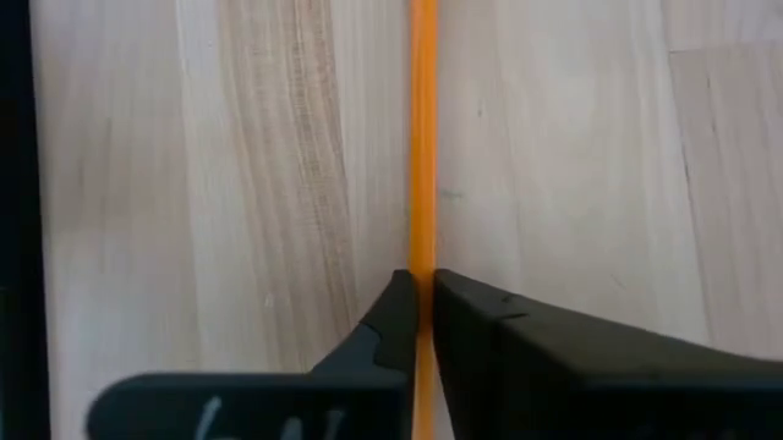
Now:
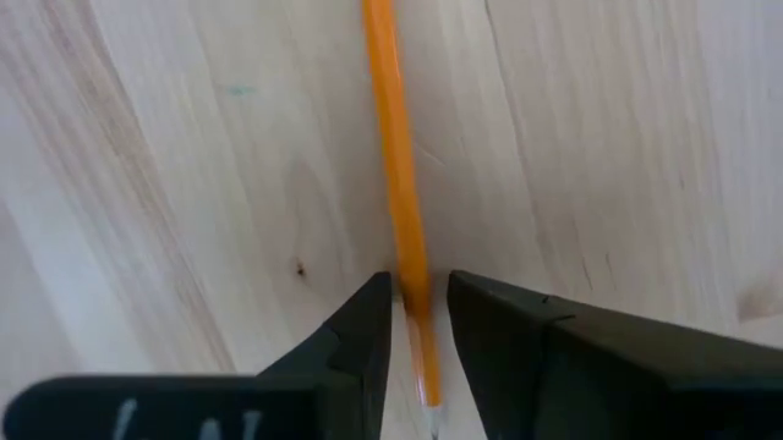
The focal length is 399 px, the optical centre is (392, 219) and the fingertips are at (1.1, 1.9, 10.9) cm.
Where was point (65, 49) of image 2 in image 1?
[303, 130]
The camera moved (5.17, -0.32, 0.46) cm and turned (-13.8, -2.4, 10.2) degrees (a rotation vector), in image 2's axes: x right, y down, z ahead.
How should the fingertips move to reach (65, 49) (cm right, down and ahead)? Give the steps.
In image 1: (303, 130)
Lens distortion: small
With the camera's turn undone = (303, 130) rotated by (13.8, 2.4, -10.2) degrees = (289, 41)
Parallax in x = 289 - 65 = 224 px
Pixels from centre = 289 - 392 = -103 px
Depth = (focal length × move right - pixels from centre × move ahead) / parallax = (399 × 5.17 - (-103) × 0.46) / 224 = (2062.83 - (-47.38)) / 224 = 2110.21 / 224 = 9.4 cm
Right of the camera ≈ -7.9 cm
Down from the camera ≈ -4.1 cm
Offset = (right, down, depth) - fingertips = (-7.9, -4.1, 9.4) - (1.1, 1.9, 10.9) = (-9.0, -6.0, -1.5) cm
Between the fingers? no
